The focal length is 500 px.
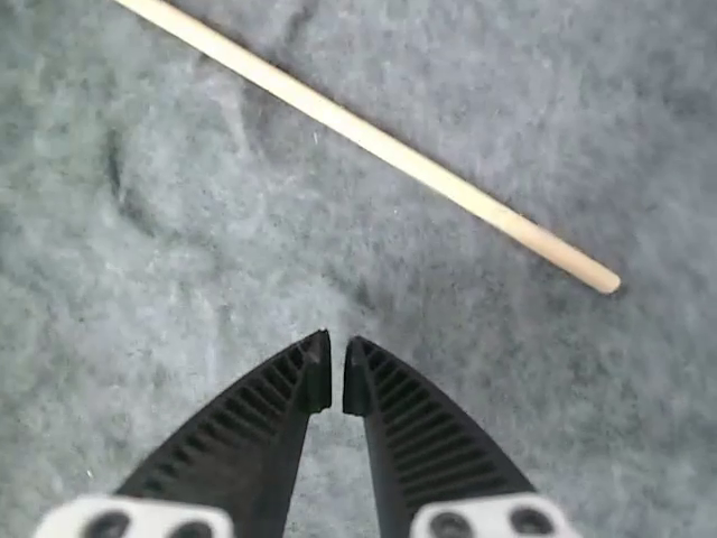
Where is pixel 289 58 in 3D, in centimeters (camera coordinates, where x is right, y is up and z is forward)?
(-2.0, 5.4, 12.9)

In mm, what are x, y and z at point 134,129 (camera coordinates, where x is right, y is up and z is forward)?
(-61, 37, 132)

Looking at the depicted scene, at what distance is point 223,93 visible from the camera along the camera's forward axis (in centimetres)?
13.0

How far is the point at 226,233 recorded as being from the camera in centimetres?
13.3

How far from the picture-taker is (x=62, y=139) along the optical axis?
0.133 meters

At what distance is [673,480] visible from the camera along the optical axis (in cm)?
13.1

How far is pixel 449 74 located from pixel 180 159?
0.238ft

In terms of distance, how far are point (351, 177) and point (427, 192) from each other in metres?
0.020

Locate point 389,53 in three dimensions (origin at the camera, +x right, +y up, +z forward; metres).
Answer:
(0.005, 0.054, 0.127)

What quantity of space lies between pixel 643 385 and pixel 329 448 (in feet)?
0.274

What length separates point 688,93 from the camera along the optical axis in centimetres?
12.4

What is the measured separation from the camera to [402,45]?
127 mm

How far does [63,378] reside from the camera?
0.140 metres

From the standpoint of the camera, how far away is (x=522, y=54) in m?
0.125

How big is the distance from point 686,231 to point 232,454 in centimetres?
11.8

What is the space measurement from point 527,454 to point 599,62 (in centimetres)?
10.1

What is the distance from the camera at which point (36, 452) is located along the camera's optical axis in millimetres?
142

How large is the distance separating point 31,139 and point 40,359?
5.9 cm
